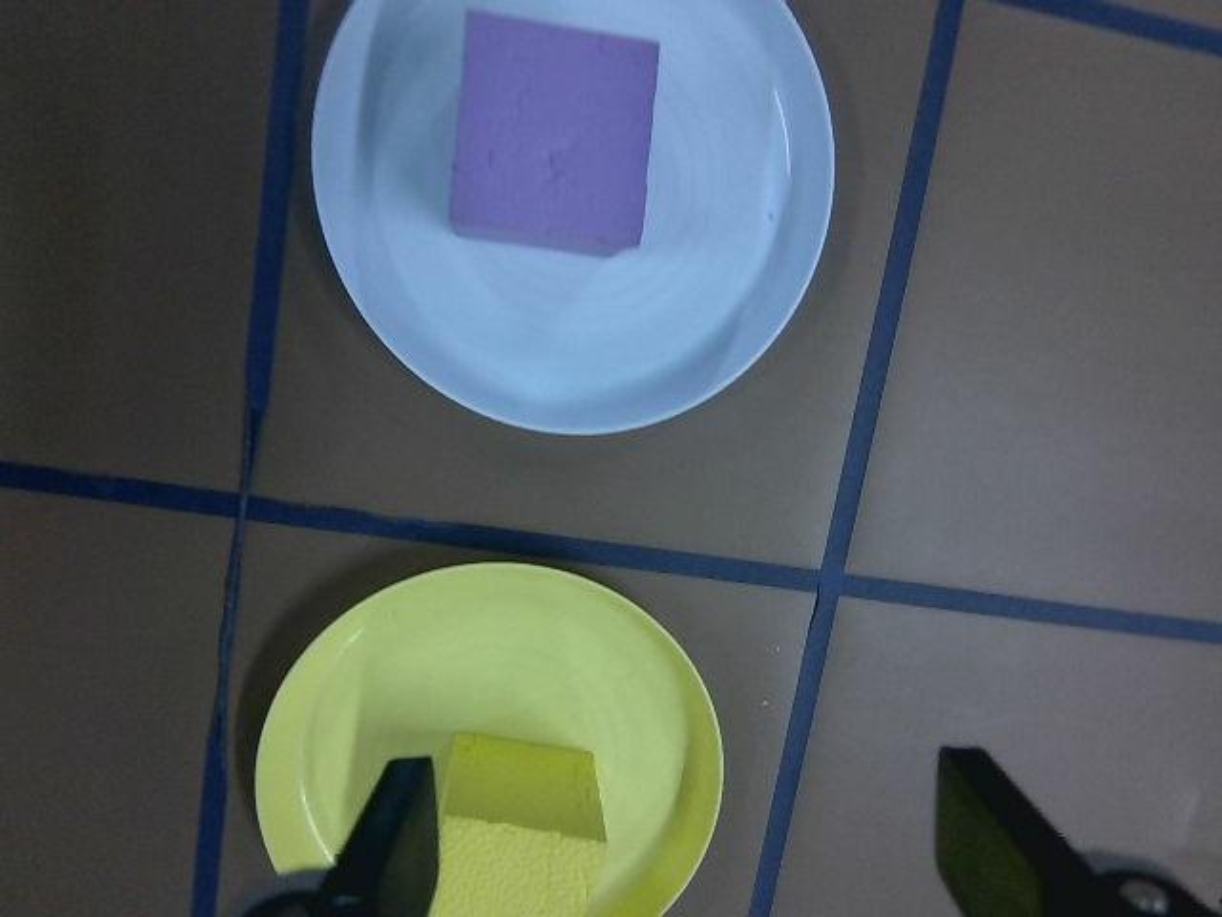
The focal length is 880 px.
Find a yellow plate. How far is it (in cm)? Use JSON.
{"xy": [365, 709], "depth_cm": 36.5}
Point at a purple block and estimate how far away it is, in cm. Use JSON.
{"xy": [556, 130], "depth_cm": 29.1}
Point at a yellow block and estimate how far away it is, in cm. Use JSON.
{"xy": [520, 812], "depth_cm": 33.5}
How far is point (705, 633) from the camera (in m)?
0.385
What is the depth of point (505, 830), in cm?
32.6
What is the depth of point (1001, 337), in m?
0.381
